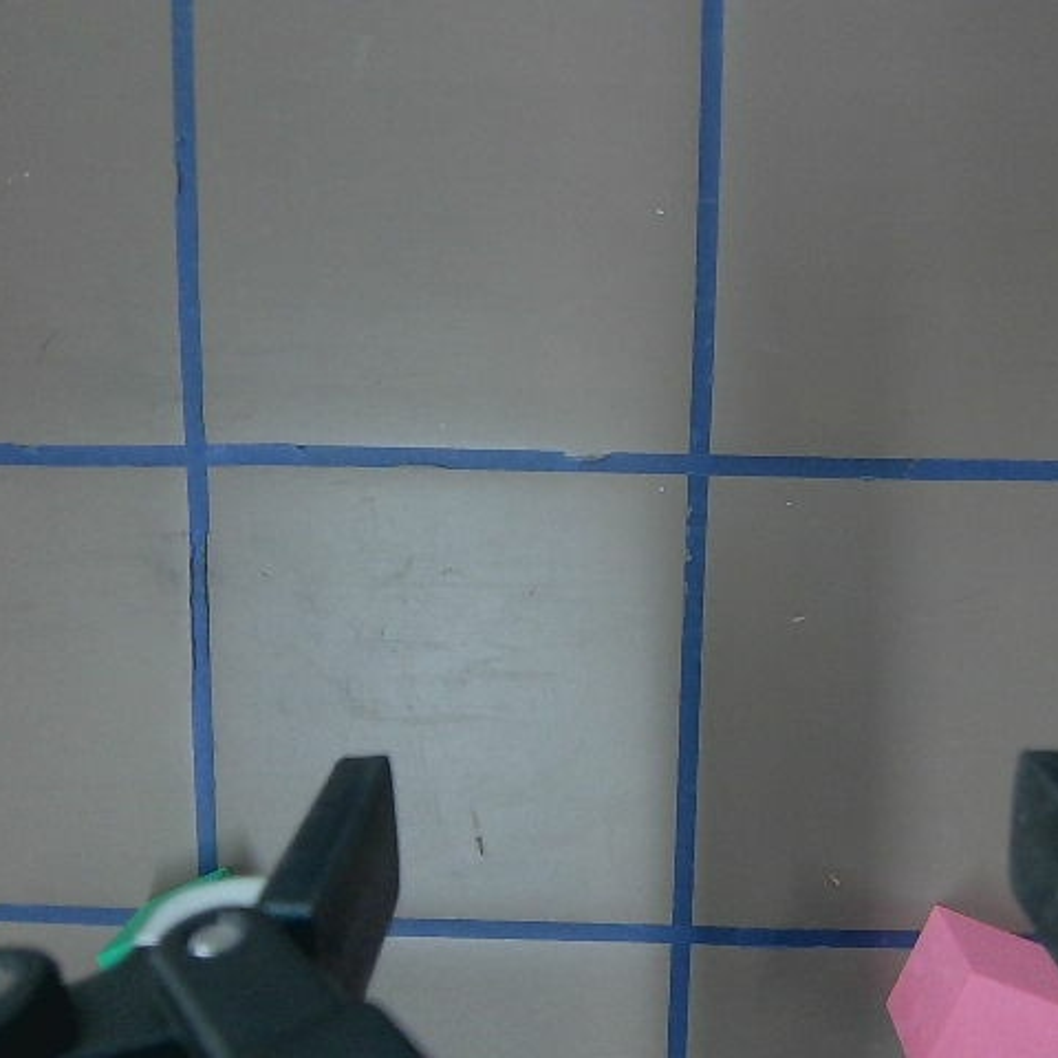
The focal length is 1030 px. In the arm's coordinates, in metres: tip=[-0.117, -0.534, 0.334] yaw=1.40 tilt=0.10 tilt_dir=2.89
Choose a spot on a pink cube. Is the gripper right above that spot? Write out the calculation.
Pink cube: pixel (979, 992)
Spot straight below the gripper: (664, 529)
Gap right in the image: about 0.135 m
Gap up in the image: about -0.199 m
Image right, in the arm's axes = (cos(yaw), sin(yaw)) = (cos(1.40), sin(1.40)) = (0.170, 0.985)
Image up, in the arm's axes = (-sin(yaw), cos(yaw)) = (-0.985, 0.170)
Move = gap right * image right + gap up * image up = 0.135 * (0.170, 0.985) + (-0.199) * (-0.985, 0.170) = (0.219, 0.099) m
Goal = tip + move = (-0.117, -0.534) + (0.219, 0.099) = (0.102, -0.435) m
Distance to move = sqrt(0.219^2 + 0.099^2) = 0.240 m
Lined up (within 0.02 m)? 0.240 >= 0.02, so no
